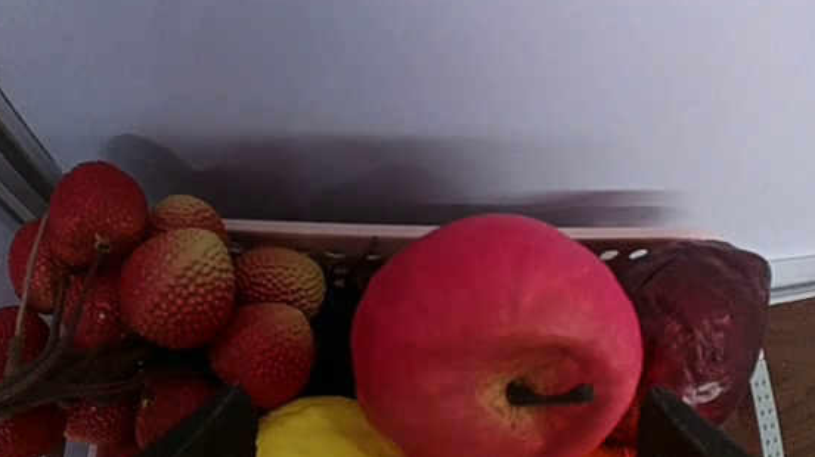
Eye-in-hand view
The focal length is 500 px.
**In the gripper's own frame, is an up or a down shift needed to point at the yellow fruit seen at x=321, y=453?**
down

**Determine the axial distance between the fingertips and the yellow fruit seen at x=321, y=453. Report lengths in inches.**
approx. 0.7in

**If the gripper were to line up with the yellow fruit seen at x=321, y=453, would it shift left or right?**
left

